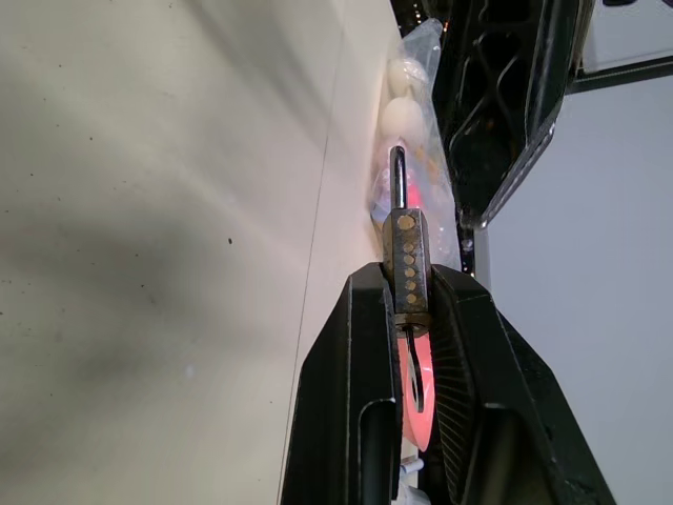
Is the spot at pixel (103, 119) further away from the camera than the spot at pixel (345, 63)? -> no
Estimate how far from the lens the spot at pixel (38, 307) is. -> 11.3 cm
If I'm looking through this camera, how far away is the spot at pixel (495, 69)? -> 9.2 cm
